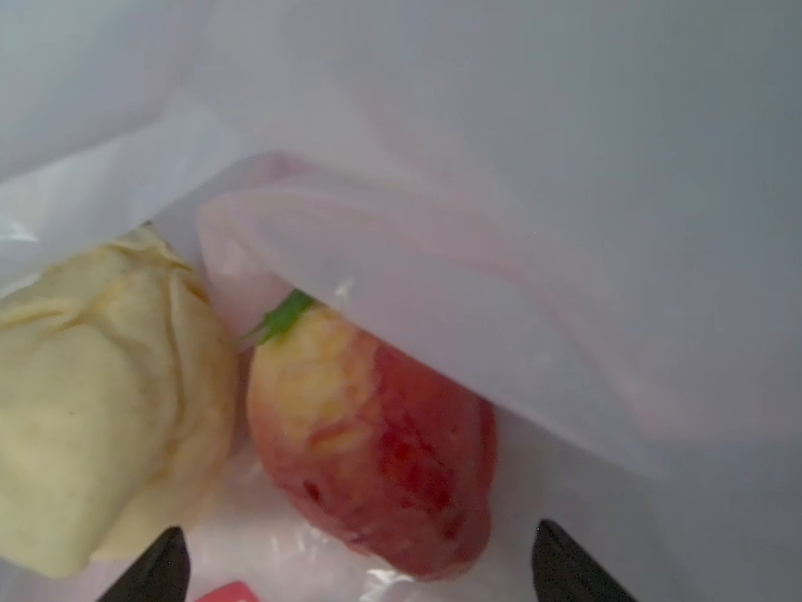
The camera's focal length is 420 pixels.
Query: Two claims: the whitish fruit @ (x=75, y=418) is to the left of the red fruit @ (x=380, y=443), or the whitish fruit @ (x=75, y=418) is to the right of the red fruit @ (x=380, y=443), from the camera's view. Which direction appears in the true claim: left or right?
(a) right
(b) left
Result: (b)
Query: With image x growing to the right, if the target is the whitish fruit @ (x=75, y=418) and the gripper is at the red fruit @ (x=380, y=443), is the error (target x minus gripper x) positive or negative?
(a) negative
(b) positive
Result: (a)
